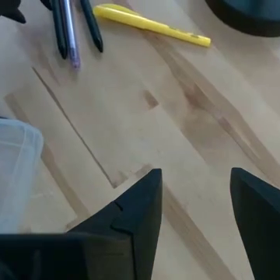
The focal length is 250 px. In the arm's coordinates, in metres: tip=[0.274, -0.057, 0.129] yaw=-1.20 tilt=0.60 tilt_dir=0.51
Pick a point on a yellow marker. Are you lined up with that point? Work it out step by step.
Yellow marker: pixel (151, 26)
Going straight down, the gripper lands at: (201, 192)
Error right in the picture ≈ -0.051 m
Error up in the picture ≈ 0.180 m
Picture right, in the arm's axes = (cos(yaw), sin(yaw)) = (cos(-1.20), sin(-1.20)) = (0.362, -0.932)
Picture up, in the arm's axes = (-sin(yaw), cos(yaw)) = (0.932, 0.362)
Move = error right · picture right + error up · picture up = -0.051 · (0.362, -0.932) + 0.180 · (0.932, 0.362) = (0.149, 0.113) m
New position = tip + move = (0.274, -0.057) + (0.149, 0.113) = (0.423, 0.056) m
Distance to move = √(0.149² + 0.113²) = 0.187 m
Lined up (within 0.02 m)? 0.187 ≥ 0.02, so no
